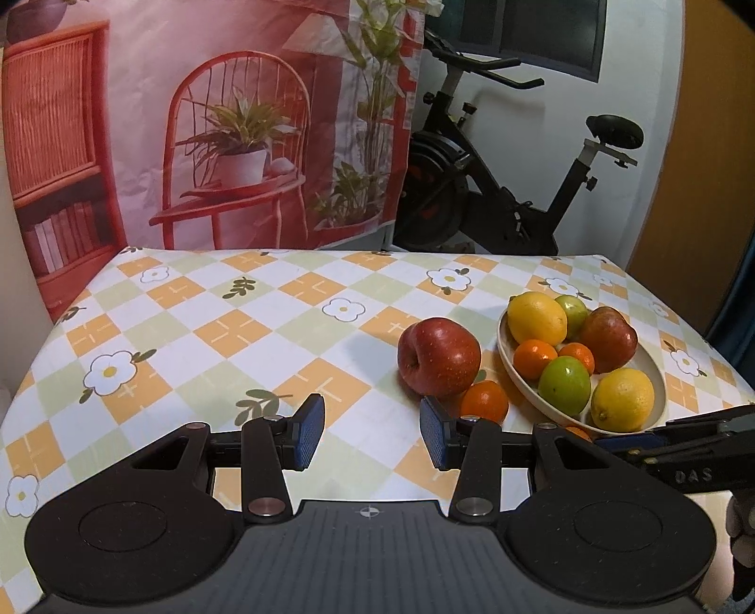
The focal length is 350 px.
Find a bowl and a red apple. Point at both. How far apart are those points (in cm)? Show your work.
Bowl: pixel (641, 361), depth ≈ 30.3 cm
Red apple: pixel (439, 354), depth ≈ 23.7 cm
Gap in the image plane ≈ 25.3 cm
Depth gap = 30.3 - 23.7 = 6.6 cm
Total distance = √(gap in the image plane² + depth gap²) = √(25.3² + 6.6²) = 26.1 cm
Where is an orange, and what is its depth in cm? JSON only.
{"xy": [486, 399], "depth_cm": 23.5}
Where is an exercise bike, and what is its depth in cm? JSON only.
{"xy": [439, 205], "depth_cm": 134.8}
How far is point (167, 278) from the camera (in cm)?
37.5
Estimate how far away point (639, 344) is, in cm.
31.3
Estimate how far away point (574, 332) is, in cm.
32.9
